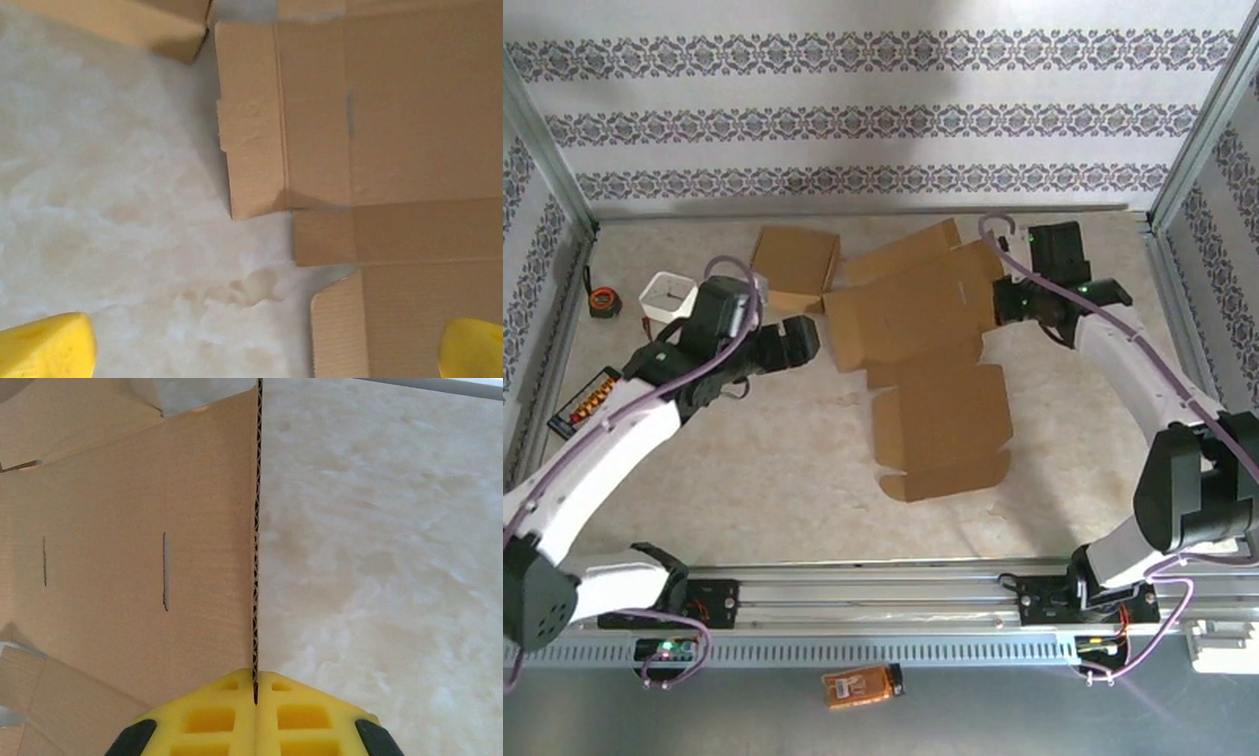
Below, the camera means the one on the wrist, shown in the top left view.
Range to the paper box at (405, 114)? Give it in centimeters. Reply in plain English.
In this image, the depth of the paper box at (405, 114) is roughly 31.2 cm.

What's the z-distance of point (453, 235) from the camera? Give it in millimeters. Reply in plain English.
Point (453, 235) appears at a camera distance of 319 mm.

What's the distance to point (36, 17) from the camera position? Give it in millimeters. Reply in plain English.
The camera sees point (36, 17) at a depth of 297 mm.

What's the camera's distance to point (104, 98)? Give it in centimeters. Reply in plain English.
Measured from the camera, point (104, 98) is 30.2 cm away.

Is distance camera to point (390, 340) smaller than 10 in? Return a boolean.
False

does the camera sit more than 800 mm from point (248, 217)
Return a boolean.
False

